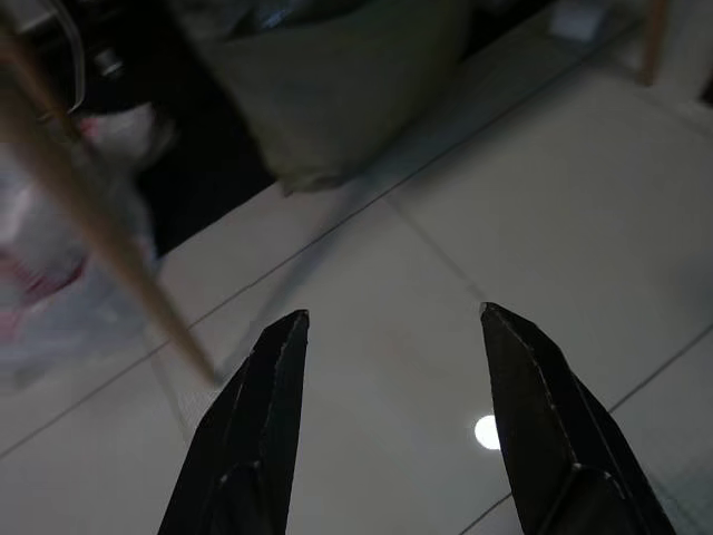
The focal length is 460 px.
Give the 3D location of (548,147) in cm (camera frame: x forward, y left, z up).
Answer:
(89.9, -37.6, 23.4)

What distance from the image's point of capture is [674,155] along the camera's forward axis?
846mm

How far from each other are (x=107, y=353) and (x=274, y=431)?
0.949 metres

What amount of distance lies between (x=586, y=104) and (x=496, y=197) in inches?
11.23

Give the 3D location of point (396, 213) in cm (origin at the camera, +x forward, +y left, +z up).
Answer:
(91.2, -7.3, 10.5)

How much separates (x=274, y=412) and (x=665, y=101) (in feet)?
3.543

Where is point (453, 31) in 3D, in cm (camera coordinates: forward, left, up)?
(83.2, -17.4, 43.1)

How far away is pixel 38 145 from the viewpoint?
43.5 centimetres

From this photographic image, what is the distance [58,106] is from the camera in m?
0.842

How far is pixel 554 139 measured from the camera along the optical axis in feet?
2.963

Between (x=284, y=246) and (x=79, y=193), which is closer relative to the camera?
(x=79, y=193)

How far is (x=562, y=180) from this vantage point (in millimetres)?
866

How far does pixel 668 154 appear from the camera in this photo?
848mm

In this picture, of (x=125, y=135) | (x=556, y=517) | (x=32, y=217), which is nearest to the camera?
(x=556, y=517)

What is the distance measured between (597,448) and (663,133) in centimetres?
100.9

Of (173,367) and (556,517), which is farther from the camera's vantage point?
(173,367)

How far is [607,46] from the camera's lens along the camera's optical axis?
97.3cm

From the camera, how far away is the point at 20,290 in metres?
0.787

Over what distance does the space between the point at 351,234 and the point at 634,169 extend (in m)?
0.551

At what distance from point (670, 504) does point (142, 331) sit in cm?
91.8

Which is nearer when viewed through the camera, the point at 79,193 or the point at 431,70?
the point at 79,193

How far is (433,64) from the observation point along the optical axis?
832mm

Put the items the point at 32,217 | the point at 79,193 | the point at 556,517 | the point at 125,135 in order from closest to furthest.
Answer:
1. the point at 556,517
2. the point at 79,193
3. the point at 32,217
4. the point at 125,135
